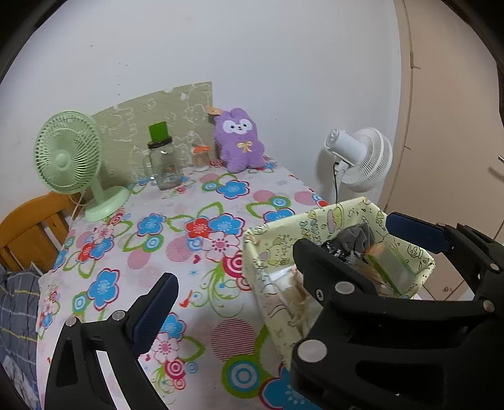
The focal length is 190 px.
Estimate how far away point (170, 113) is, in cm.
51.3
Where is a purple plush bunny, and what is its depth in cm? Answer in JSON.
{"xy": [235, 133], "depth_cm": 53.1}
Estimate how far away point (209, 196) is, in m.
0.467
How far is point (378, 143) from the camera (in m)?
0.582
